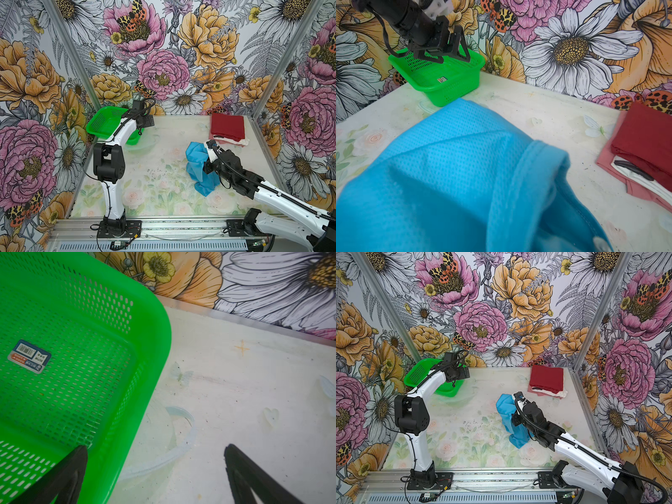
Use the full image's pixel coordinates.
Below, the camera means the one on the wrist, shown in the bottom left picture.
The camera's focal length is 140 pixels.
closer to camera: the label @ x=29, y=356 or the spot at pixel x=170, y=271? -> The label @ x=29, y=356
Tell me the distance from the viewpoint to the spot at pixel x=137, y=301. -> About 176 millimeters
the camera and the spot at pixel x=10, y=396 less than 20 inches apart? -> Yes
